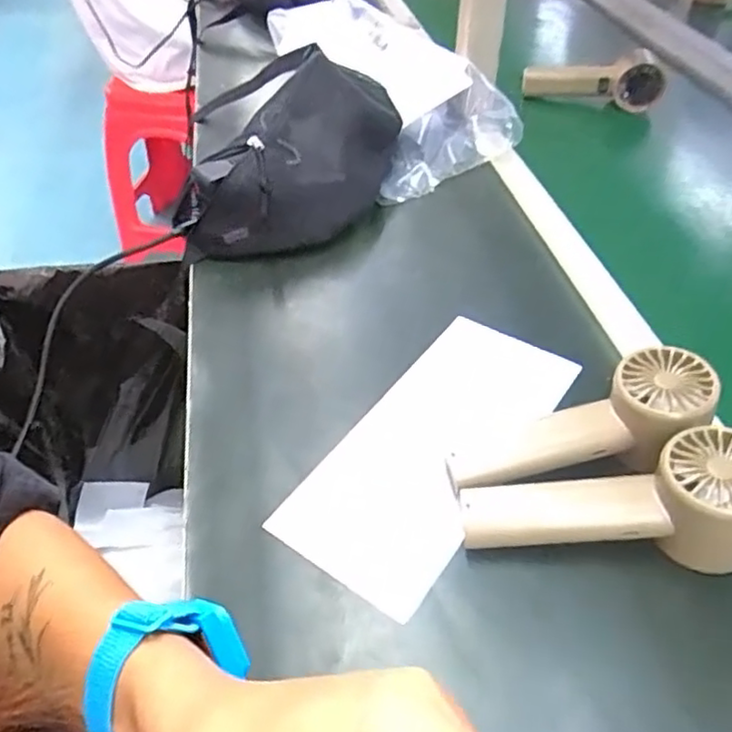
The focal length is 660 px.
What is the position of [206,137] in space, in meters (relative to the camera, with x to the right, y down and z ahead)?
(-0.201, -0.288, 0.816)

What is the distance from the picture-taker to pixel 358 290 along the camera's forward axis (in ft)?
1.768

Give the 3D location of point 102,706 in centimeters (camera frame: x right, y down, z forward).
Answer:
(-9.0, 11.6, 22.8)

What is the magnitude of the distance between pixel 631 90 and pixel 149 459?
859mm

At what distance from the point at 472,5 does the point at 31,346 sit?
0.969m

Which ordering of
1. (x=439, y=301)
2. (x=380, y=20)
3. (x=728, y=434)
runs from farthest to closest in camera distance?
(x=380, y=20) → (x=439, y=301) → (x=728, y=434)

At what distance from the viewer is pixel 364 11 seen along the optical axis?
77.2 centimetres

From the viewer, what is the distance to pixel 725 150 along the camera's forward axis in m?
0.762

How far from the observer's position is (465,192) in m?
0.644

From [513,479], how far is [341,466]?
112 mm

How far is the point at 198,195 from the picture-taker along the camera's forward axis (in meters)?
0.559

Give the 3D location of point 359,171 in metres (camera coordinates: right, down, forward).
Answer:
(-0.006, -0.175, 0.585)

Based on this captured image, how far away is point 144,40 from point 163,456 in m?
0.881

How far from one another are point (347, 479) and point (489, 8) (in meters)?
1.077

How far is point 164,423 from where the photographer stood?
104.5 cm

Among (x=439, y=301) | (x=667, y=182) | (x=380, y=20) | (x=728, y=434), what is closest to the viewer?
(x=728, y=434)

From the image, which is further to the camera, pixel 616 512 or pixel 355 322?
pixel 355 322

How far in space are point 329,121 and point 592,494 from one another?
0.445 meters

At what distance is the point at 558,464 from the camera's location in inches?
15.19

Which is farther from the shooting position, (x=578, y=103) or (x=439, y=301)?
(x=578, y=103)

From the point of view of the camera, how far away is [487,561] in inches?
14.56

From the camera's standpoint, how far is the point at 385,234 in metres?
0.591

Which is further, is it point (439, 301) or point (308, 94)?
point (308, 94)
